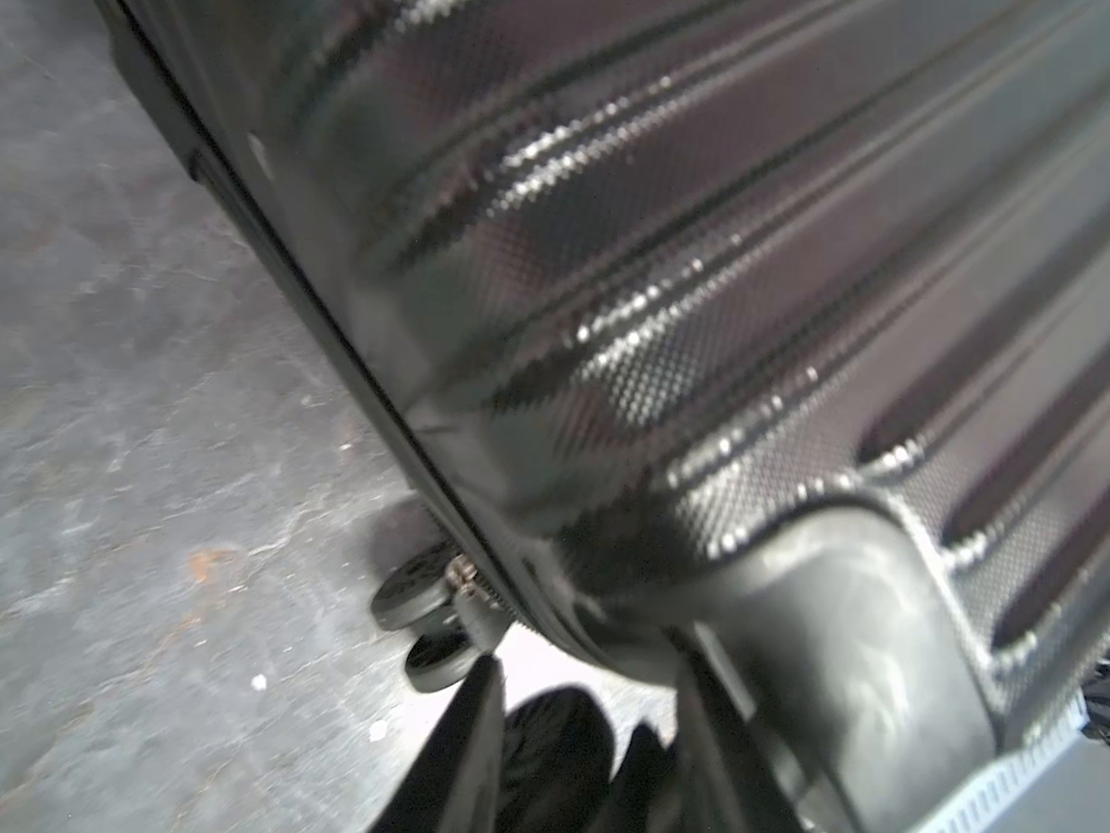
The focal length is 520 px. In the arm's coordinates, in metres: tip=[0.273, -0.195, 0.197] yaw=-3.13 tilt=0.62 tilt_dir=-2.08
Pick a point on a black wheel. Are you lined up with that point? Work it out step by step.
Black wheel: pixel (414, 592)
Going straight down, the gripper lands at: (461, 523)
Error right in the image ≈ -0.024 m
Error up in the image ≈ -0.024 m
Image right, in the arm's axes = (cos(yaw), sin(yaw)) = (cos(-3.13), sin(-3.13)) = (-1.000, -0.012)
Image up, in the arm's axes = (-sin(yaw), cos(yaw)) = (0.012, -1.000)
Move = error right × image right + error up × image up = -0.024 × (-1.000, -0.012) + (-0.024) × (0.012, -1.000) = (0.024, 0.024) m
Goal = tip + move = (0.273, -0.195) + (0.024, 0.024) = (0.297, -0.171) m
Distance to move = √(0.024² + 0.024²) = 0.034 m
Lined up (within 0.02 m)? 0.034 ≥ 0.02, so no
